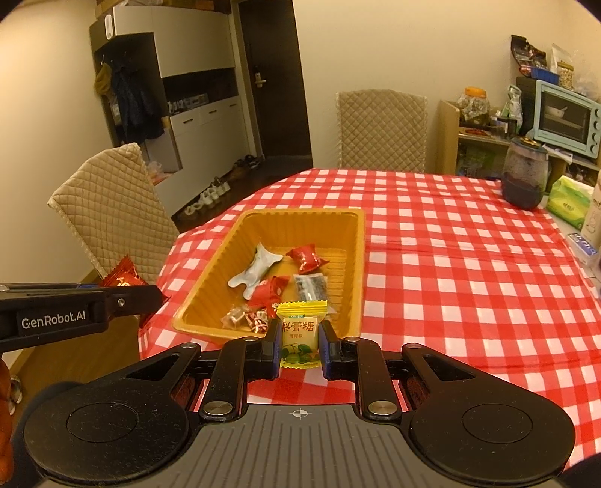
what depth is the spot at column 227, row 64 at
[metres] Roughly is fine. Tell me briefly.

2.47m from the camera.

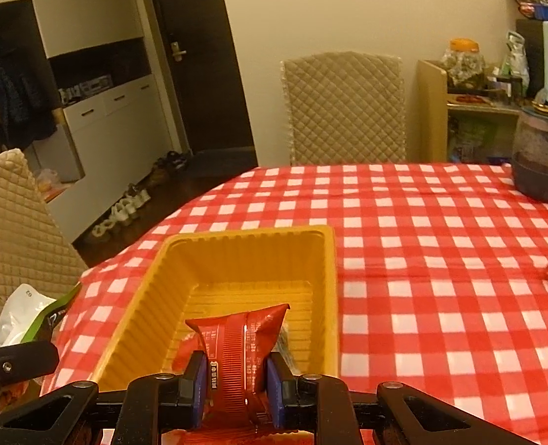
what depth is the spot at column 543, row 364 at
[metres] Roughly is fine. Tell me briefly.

0.29m from the camera.

